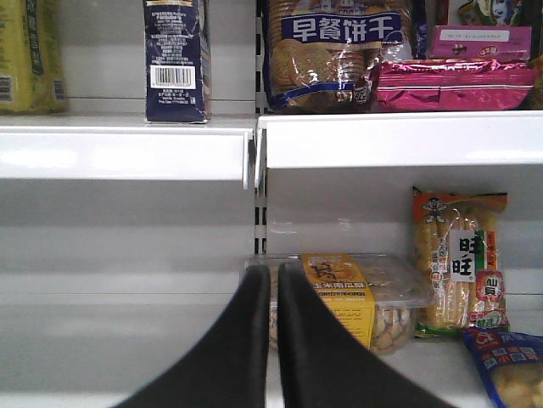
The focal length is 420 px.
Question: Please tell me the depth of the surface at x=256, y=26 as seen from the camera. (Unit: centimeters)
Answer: 57.6 centimeters

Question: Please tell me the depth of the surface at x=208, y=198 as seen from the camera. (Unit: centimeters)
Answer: 62.6 centimeters

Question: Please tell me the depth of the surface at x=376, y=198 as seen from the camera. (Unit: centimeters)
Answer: 62.8 centimeters

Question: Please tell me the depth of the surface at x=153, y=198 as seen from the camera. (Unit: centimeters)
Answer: 62.4 centimeters

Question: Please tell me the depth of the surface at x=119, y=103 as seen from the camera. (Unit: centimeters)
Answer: 59.3 centimeters

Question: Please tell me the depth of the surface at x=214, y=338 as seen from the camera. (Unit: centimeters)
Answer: 7.9 centimeters

